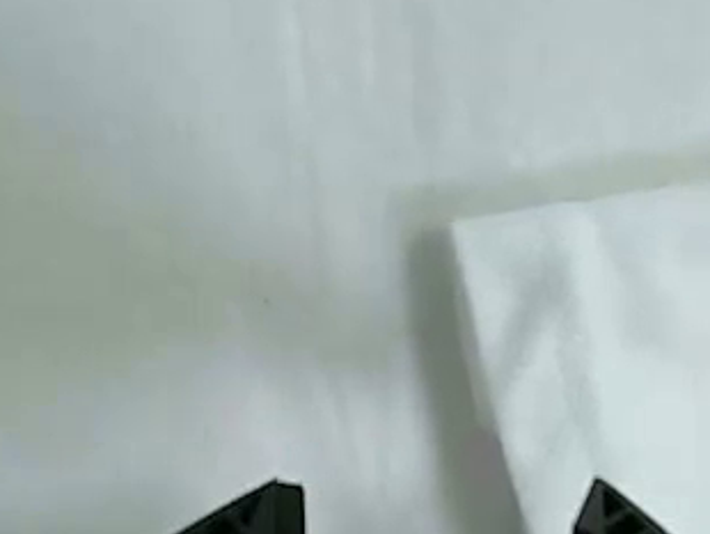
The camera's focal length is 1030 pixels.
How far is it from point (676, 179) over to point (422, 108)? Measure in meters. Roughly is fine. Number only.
0.04
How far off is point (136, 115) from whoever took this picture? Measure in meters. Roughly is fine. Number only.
0.14
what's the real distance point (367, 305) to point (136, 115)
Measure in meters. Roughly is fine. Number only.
0.04
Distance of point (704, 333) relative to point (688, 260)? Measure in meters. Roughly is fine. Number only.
0.01
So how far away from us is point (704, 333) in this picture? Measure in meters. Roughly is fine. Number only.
0.15
